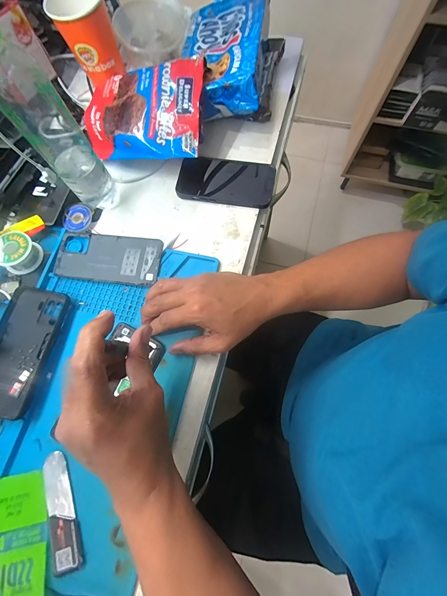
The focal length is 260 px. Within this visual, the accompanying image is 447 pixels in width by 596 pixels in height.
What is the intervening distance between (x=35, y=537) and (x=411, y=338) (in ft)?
1.499

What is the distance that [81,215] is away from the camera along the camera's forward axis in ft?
1.329

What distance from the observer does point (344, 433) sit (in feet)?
0.946

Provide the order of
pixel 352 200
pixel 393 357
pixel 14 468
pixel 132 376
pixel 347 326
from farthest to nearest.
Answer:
1. pixel 352 200
2. pixel 347 326
3. pixel 14 468
4. pixel 393 357
5. pixel 132 376

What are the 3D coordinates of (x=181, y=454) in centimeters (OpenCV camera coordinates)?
(-5.0, 18.6, 30.9)

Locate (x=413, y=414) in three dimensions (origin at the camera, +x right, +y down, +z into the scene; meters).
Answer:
(0.169, 0.104, 0.232)

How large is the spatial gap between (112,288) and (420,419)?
0.383 m

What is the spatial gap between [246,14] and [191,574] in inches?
27.41

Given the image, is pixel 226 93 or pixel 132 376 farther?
pixel 226 93

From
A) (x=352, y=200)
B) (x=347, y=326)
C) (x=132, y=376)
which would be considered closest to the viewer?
(x=132, y=376)

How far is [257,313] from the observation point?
12.23 inches

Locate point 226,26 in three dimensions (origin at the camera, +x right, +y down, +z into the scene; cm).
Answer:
(0.5, -44.1, 42.3)

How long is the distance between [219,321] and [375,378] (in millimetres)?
185

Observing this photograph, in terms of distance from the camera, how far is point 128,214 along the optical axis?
41.5 cm

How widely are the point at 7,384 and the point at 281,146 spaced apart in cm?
53.8

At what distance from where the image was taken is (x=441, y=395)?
0.704 ft

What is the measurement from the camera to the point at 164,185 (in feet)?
1.391

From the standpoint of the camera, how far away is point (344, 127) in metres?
1.329

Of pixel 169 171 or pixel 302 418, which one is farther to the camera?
pixel 169 171

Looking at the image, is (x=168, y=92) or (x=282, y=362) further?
(x=282, y=362)

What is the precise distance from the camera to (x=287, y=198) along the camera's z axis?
1.302 m

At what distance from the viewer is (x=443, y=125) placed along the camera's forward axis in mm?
821

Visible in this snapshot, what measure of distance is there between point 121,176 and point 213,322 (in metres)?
0.309
